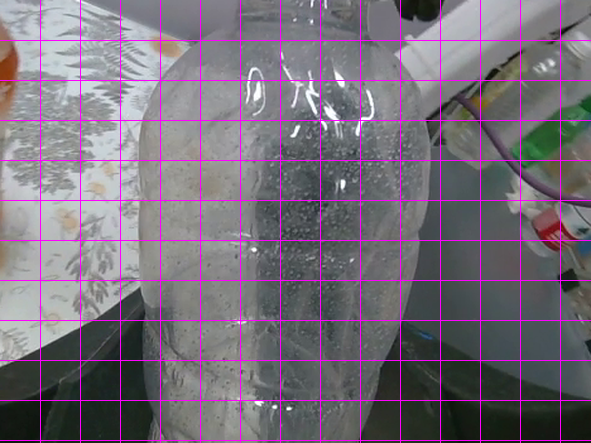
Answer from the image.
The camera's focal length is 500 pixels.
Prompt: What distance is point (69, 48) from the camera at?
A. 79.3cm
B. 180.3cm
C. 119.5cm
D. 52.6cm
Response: D.

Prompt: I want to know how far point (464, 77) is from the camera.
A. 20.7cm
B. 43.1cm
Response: B.

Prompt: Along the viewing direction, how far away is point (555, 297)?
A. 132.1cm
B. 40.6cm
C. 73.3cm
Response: C.

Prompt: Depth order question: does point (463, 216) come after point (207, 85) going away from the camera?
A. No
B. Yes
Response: B.

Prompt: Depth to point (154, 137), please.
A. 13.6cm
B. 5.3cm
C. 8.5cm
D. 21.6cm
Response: C.

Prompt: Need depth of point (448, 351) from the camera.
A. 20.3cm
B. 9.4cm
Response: B.

